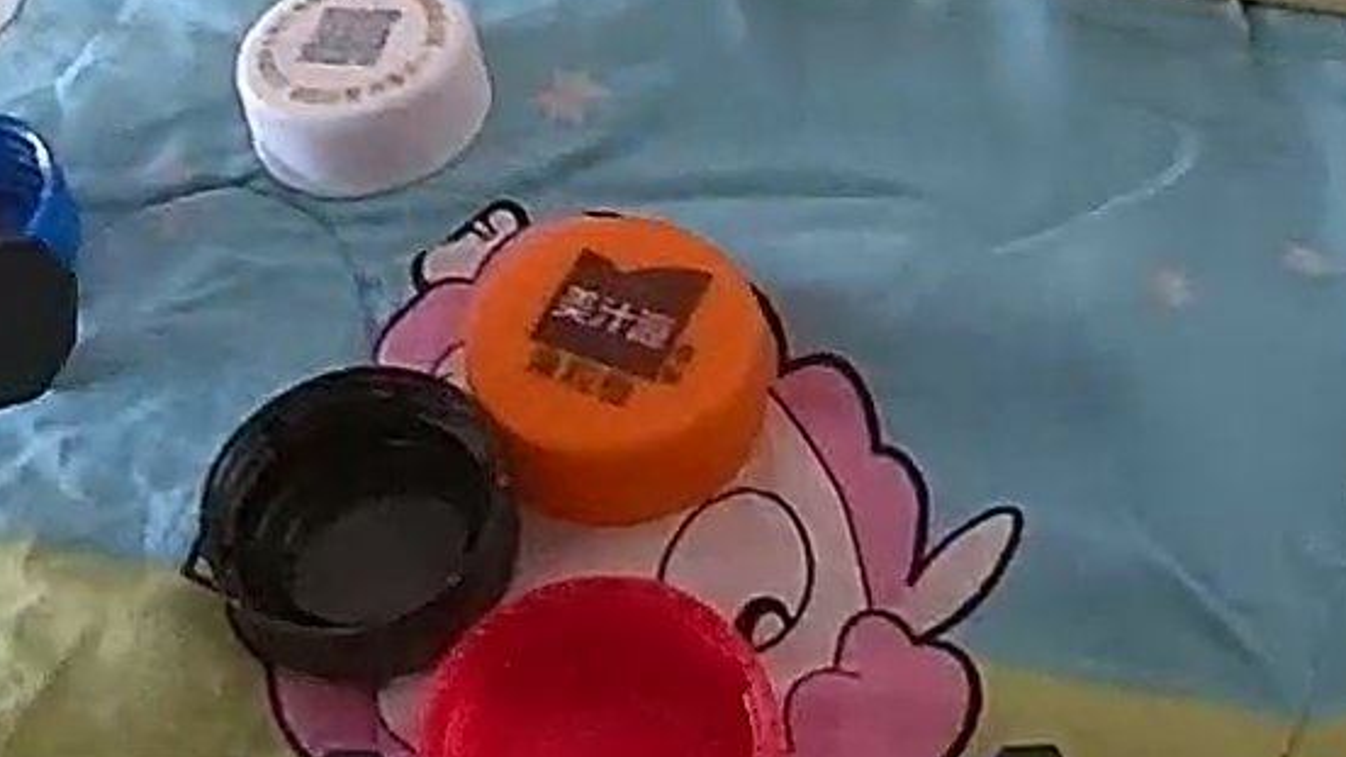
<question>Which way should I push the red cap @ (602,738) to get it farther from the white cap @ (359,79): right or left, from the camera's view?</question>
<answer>right</answer>
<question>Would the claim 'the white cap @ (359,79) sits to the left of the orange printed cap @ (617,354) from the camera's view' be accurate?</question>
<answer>yes</answer>
